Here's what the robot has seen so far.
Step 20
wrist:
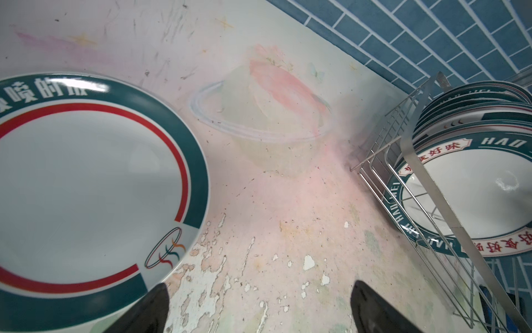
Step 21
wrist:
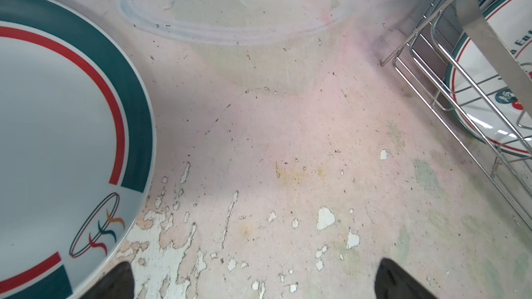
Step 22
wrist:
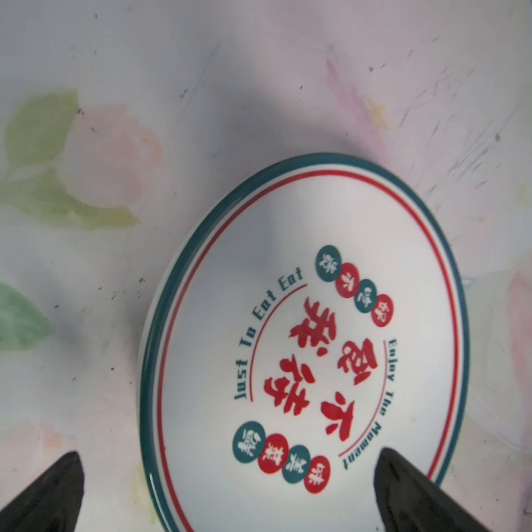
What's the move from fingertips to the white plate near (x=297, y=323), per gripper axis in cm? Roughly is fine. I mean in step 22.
right by 4 cm / up by 0 cm / forward by 7 cm
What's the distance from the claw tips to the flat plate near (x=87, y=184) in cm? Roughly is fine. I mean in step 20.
about 18 cm
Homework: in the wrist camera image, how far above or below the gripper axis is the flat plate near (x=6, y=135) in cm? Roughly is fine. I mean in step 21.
up by 1 cm
